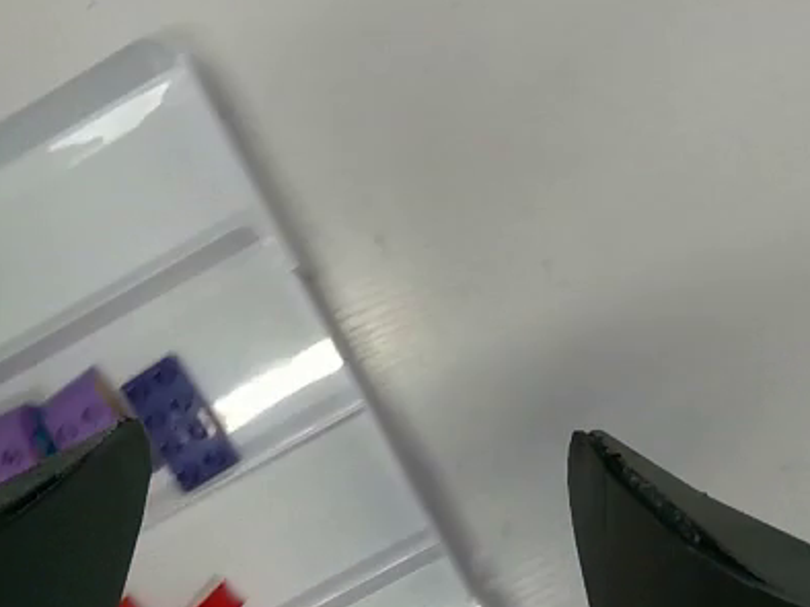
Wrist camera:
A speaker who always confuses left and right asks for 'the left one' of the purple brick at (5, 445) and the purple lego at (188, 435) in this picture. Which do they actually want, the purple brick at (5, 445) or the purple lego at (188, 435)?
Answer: the purple lego
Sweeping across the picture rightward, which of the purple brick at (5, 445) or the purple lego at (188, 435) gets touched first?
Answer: the purple brick
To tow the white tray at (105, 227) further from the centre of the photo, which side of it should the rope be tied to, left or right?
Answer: left
